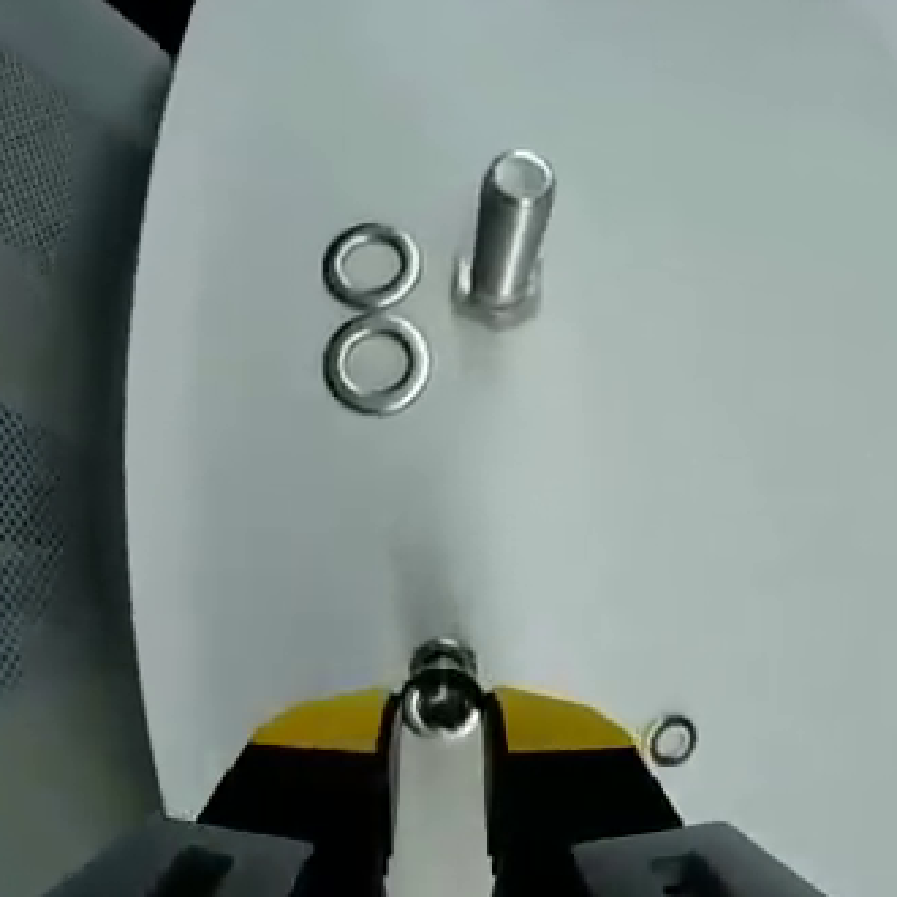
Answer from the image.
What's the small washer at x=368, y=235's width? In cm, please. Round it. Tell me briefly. The small washer at x=368, y=235: about 4 centimetres.
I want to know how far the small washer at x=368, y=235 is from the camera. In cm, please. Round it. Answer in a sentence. Its depth is about 21 centimetres.
